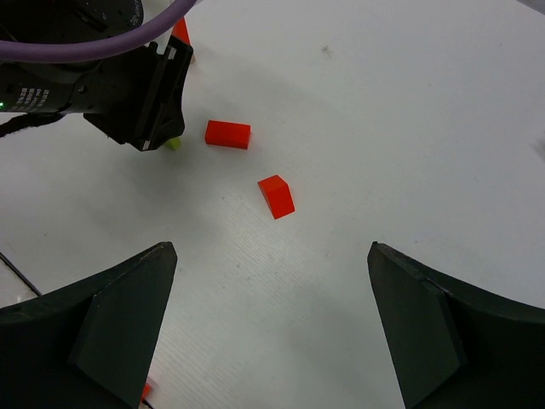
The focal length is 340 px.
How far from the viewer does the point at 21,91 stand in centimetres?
18.1

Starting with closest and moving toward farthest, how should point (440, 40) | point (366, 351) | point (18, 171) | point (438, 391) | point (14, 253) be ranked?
1. point (438, 391)
2. point (366, 351)
3. point (14, 253)
4. point (18, 171)
5. point (440, 40)

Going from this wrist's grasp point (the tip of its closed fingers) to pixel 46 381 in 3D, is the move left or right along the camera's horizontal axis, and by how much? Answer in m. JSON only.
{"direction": "left", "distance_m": 0.045}

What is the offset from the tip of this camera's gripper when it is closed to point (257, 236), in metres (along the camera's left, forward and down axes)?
(0.013, 0.209, 0.015)

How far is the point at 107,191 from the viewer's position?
0.37m

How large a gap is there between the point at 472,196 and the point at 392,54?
213 millimetres

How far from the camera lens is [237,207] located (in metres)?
0.37

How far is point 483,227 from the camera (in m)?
0.36

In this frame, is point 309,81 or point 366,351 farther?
point 309,81

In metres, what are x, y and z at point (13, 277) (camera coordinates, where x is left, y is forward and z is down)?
(0.263, 0.340, 0.076)

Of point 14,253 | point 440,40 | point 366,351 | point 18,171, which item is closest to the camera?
point 366,351

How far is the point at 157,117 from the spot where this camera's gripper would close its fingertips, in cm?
18.9

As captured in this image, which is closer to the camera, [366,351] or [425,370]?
[425,370]

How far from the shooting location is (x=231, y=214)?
1.199ft

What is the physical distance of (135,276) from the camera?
0.353 ft

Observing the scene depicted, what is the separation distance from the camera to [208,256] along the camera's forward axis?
35.0 centimetres

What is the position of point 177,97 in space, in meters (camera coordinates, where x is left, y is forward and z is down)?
(0.085, 0.310, -0.098)

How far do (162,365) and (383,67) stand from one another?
16.99 inches

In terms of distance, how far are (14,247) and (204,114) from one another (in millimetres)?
252

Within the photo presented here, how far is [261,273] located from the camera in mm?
345

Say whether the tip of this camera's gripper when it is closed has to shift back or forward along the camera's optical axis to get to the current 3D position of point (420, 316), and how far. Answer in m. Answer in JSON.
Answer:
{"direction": "back", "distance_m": 0.054}

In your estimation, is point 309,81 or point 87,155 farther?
point 309,81

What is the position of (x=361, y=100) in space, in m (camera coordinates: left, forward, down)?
(-0.115, 0.418, -0.128)

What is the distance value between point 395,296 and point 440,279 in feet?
0.07

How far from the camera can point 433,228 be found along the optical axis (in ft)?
1.19

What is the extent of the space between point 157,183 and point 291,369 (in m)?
0.24

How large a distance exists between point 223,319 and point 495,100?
42.2cm
